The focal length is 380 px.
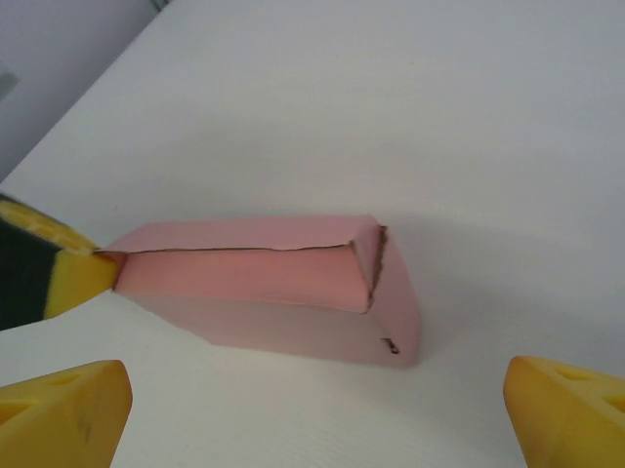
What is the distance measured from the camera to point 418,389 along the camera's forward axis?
223 millimetres

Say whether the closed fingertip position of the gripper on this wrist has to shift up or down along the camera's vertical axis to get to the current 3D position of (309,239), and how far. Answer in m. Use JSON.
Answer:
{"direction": "up", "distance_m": 0.033}

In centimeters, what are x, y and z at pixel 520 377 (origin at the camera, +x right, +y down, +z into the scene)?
(4.8, 3.4, 8.8)

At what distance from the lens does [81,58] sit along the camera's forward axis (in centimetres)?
63.3

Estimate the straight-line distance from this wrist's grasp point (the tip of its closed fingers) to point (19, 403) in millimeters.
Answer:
61

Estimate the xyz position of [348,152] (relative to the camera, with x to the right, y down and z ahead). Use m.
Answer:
(0.030, -0.073, 0.346)

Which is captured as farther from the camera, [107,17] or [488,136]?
[107,17]

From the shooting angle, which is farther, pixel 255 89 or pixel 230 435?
pixel 255 89

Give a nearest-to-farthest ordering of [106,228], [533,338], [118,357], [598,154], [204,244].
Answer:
[204,244] < [533,338] < [598,154] < [118,357] < [106,228]

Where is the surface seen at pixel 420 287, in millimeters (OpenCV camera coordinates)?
(71, 36, 256)

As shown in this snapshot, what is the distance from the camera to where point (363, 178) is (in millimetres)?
323

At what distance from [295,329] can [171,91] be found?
0.454 m

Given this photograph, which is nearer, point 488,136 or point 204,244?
point 204,244

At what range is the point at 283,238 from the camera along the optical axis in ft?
0.514

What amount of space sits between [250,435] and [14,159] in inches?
23.50

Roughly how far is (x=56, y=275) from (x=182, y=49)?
0.516 metres

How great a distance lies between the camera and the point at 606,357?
0.655ft

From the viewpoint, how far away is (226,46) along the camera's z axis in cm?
53.4

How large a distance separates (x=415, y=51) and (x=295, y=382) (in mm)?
335

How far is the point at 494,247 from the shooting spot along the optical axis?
253mm

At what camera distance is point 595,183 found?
0.824 ft

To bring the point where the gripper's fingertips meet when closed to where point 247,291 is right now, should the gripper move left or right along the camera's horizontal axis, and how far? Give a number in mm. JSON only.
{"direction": "left", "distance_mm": 30}

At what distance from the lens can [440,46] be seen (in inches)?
14.73

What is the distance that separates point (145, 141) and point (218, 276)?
375mm

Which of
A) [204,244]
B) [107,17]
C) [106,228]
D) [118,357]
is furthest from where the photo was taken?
[107,17]

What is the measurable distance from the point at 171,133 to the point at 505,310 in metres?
0.413

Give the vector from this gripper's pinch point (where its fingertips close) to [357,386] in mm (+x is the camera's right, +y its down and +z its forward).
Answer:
(26, 59, 142)
